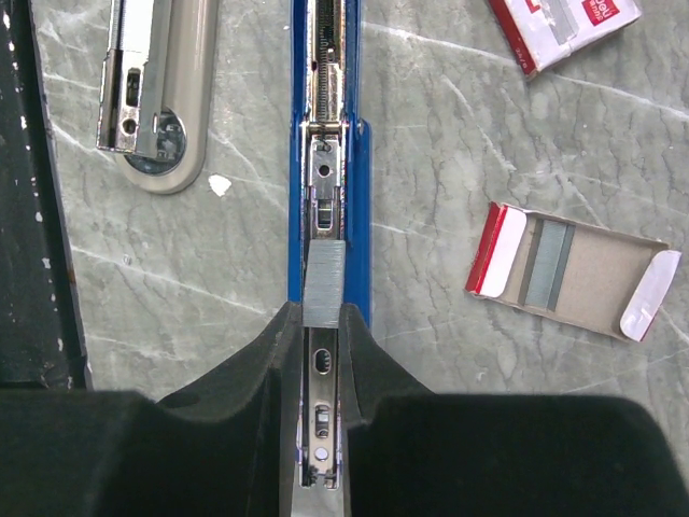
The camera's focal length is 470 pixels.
Depth estimate for the spot at (480, 309), please.
a) 20 centimeters b) 38 centimeters
a
38 centimeters — is the spot at (561, 37) closer than that to the camera?
a) No b) Yes
b
Compute the depth of the spot at (601, 101) in camera coordinates.
a) 29 centimeters b) 46 centimeters c) 18 centimeters d) 11 centimeters
c
